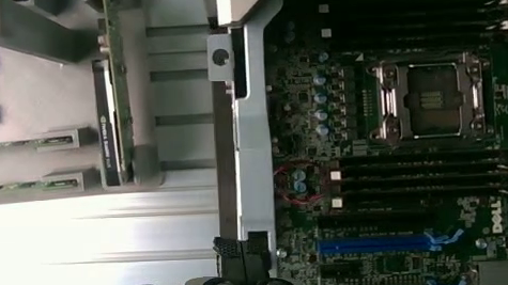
Test: the CPU socket @ (430, 95) width greater than 200mm? True or false? False
What's the distance from my viewpoint to the CPU socket @ (430, 95)? 345mm
